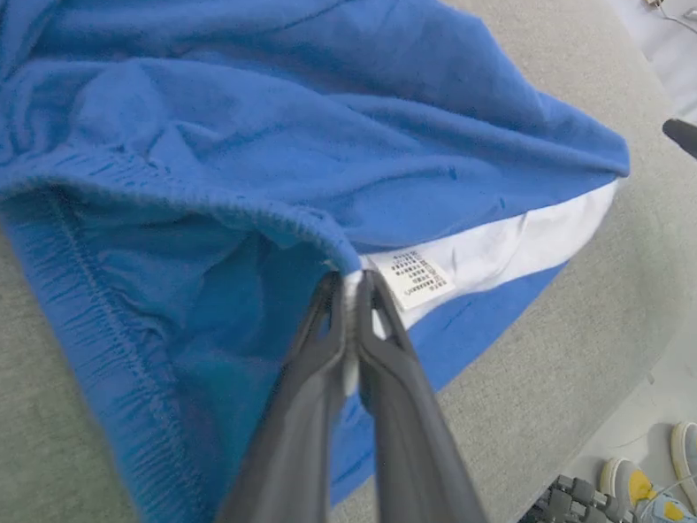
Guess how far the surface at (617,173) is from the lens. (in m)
0.274 meters
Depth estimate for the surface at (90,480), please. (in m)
0.115 meters
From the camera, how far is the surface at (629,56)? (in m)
0.422 meters
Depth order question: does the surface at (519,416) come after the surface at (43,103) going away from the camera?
yes
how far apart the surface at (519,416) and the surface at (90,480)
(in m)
0.178 meters
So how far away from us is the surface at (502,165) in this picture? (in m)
0.224 meters
